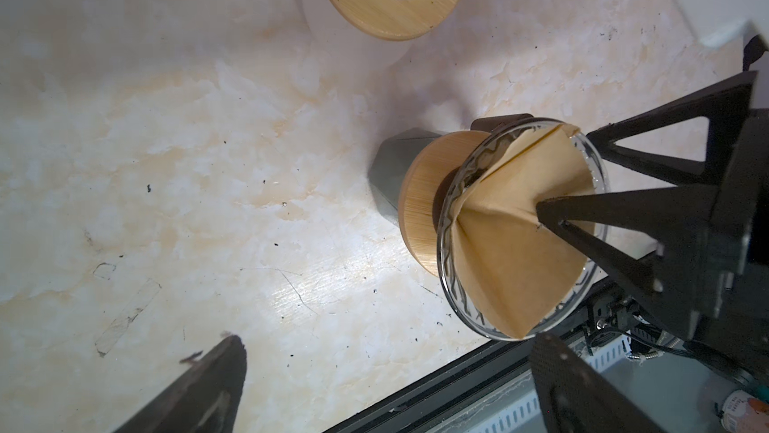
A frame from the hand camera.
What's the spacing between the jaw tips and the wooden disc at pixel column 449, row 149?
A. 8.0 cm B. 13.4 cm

B

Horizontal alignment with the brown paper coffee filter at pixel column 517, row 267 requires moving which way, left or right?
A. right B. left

A

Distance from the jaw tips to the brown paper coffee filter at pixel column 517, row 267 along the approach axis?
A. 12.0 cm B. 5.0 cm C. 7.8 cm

C

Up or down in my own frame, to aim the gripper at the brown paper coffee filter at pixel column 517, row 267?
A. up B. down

B

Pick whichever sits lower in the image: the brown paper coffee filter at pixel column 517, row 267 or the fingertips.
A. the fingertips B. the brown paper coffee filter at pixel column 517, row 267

A

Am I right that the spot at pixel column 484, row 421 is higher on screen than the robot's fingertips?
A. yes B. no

B

